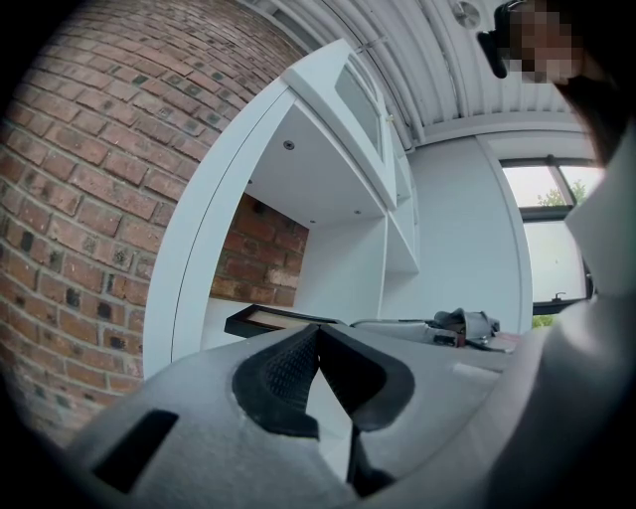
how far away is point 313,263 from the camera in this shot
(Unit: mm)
385

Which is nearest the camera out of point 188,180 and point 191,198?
point 191,198

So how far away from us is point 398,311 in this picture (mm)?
803

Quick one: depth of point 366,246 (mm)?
303

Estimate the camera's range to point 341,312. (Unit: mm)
293

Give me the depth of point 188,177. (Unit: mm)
264

